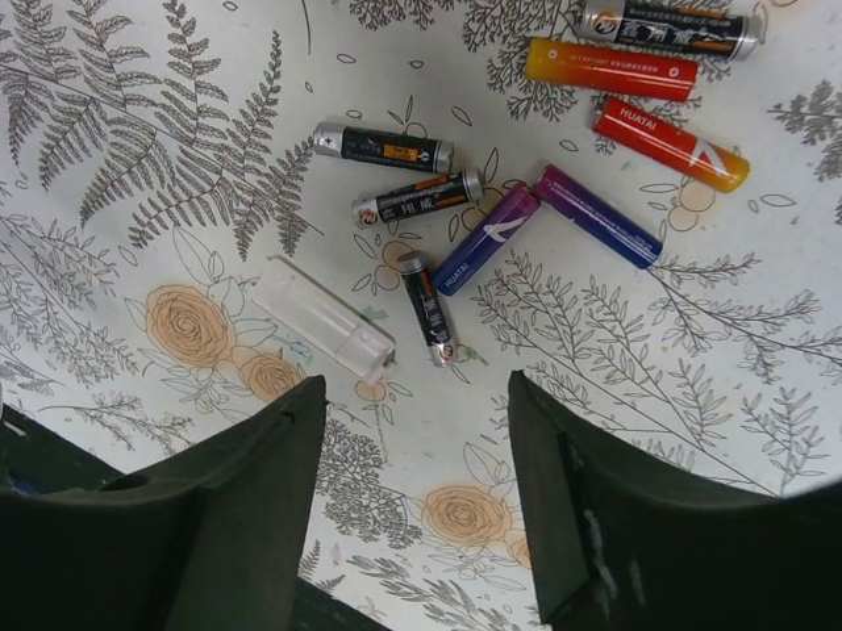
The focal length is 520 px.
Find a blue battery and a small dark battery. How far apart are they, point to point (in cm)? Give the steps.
Blue battery: pixel (519, 204), depth ≈ 15.5 cm
Small dark battery: pixel (413, 263), depth ≈ 17.1 cm
Gap across the image ≈ 3.6 cm
Depth gap = 17.1 − 15.5 = 1.6 cm
Distance = √(gap across the image² + depth gap²) = √(3.6² + 1.6²) = 3.9 cm
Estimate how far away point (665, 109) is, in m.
0.142
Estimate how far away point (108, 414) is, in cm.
25.0
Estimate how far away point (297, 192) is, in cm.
17.6
